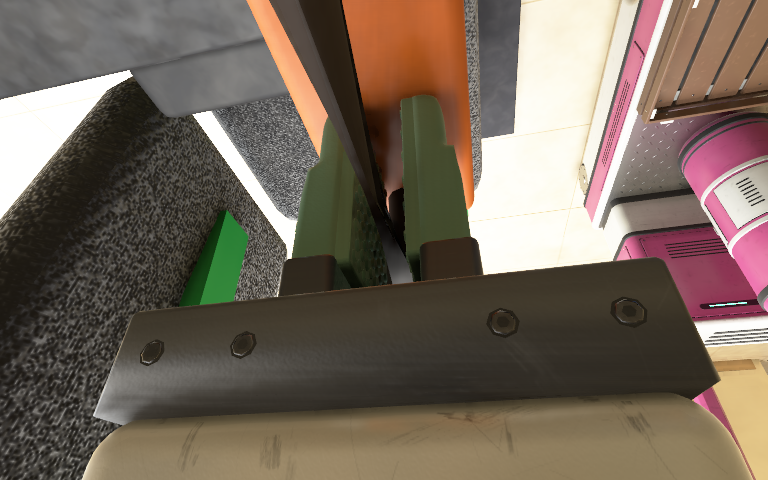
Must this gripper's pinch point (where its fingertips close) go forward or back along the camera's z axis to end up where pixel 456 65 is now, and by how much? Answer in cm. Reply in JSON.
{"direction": "back", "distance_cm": 2.3}

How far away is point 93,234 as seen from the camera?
487mm

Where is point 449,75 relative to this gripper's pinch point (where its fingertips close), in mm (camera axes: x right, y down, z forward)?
(14, -16, -21)

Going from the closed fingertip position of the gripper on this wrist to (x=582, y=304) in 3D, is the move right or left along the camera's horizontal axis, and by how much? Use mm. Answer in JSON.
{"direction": "right", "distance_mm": 27}

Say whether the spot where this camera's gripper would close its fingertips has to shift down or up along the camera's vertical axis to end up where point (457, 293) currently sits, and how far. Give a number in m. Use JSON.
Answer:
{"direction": "down", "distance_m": 0.037}

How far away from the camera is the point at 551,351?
0.058 metres

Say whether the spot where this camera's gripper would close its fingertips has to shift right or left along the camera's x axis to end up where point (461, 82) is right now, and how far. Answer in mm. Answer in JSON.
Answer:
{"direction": "right", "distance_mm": 18}

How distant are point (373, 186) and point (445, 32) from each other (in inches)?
1.73

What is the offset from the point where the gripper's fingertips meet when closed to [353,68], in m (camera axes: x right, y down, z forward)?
(-0.008, 0.000, -0.063)

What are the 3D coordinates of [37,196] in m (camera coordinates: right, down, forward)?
(-0.401, -0.050, 0.471)

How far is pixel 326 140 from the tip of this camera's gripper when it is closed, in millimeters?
27

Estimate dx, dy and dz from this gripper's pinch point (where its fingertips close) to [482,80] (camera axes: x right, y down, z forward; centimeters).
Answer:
(29.5, -45.4, 109.9)

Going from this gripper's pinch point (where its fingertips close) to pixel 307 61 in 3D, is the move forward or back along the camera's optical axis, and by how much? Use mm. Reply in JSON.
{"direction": "back", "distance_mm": 68}

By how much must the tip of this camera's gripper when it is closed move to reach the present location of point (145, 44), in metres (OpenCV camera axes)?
(-0.231, -0.160, 0.261)

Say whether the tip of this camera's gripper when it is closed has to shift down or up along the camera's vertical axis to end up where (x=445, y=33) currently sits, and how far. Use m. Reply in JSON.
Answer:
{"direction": "up", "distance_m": 0.022}

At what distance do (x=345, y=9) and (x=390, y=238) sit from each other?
54 mm

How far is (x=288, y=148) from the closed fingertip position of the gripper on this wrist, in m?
0.750

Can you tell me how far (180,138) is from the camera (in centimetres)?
62.4

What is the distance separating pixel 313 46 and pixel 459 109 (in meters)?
0.067

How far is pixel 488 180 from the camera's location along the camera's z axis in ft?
5.233
